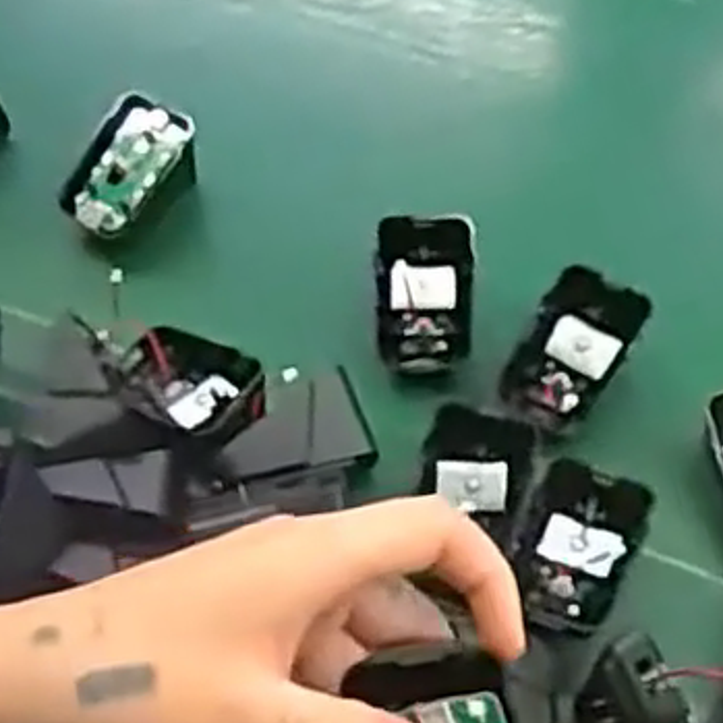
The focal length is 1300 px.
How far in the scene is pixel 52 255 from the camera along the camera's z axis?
0.684 m

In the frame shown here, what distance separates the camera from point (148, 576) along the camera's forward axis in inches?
13.62

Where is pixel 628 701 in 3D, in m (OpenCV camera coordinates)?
(0.089, 0.114, 0.435)

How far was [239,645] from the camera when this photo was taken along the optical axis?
32.9 cm

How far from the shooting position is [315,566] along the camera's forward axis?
342mm

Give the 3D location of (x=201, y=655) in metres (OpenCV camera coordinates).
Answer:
(-0.040, 0.074, 0.324)

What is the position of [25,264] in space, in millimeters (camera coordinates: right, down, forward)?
(-177, -51, 683)

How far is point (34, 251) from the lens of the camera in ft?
2.240

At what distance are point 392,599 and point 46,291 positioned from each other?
1.239ft

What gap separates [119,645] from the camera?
0.330 meters

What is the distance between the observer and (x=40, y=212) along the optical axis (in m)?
0.678

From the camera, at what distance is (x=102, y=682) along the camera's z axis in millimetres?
324

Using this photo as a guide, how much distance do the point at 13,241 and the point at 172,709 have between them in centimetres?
41.5

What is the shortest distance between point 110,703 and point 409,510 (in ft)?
0.310

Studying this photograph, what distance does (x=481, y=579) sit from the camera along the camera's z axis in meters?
0.357

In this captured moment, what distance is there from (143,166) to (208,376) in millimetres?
125
